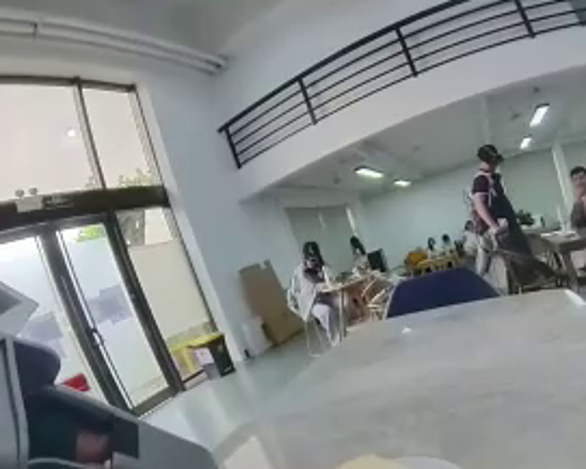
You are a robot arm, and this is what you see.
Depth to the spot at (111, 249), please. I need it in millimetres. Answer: ~3808 millimetres
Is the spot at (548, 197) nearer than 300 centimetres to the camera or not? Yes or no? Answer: No
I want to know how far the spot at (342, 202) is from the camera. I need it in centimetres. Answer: ~602 centimetres
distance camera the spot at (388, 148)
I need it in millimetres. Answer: ~4697 millimetres
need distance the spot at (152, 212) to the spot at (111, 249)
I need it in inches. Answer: ~30 inches
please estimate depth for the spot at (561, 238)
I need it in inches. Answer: ~76 inches
